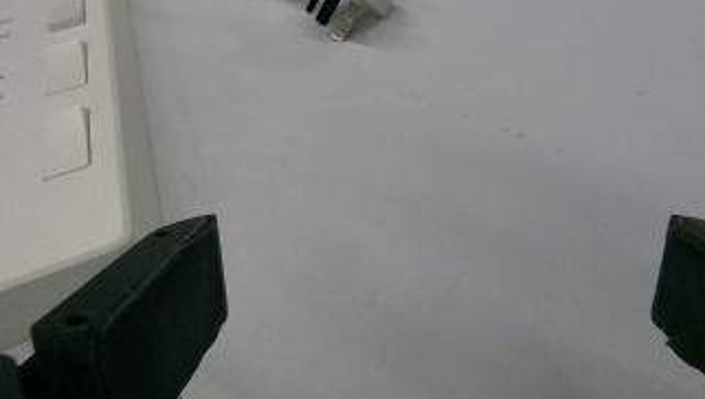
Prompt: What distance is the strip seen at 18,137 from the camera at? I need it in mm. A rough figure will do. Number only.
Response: 166

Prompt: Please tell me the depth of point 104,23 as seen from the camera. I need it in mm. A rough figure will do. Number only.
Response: 205

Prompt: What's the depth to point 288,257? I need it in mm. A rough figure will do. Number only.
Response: 151

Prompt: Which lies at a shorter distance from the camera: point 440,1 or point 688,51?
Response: point 688,51

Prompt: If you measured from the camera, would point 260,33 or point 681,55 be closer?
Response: point 681,55

